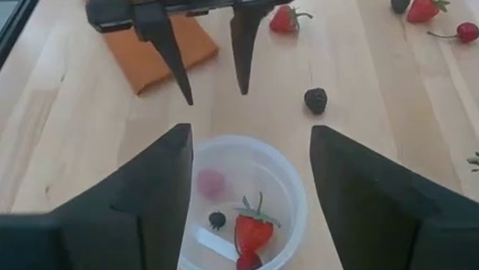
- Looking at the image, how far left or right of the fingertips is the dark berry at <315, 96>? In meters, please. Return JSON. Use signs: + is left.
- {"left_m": -0.093}
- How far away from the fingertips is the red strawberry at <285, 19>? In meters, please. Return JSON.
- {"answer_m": 0.378}
